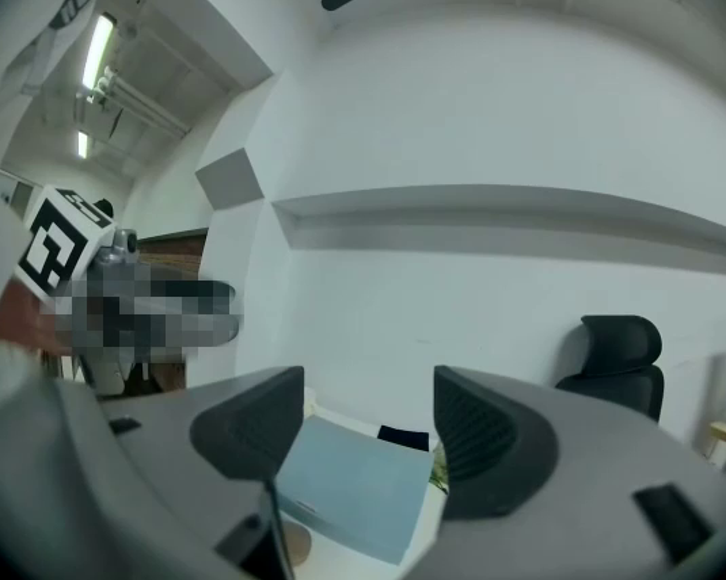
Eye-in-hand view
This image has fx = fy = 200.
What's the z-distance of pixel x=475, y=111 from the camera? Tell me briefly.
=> Approximately 47.6 centimeters.
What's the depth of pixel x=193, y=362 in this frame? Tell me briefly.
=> About 78.6 centimeters from the camera.
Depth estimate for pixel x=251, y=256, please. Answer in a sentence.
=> The camera is 69.3 centimeters from pixel x=251, y=256.
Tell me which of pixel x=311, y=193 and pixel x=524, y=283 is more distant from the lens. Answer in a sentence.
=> Pixel x=311, y=193 is the more distant one.
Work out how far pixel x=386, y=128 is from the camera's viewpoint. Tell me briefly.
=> Looks like 58.0 centimeters.
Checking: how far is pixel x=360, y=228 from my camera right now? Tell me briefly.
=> About 75.8 centimeters.
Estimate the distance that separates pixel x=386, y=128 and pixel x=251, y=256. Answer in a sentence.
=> I'd say 67.3 centimeters.
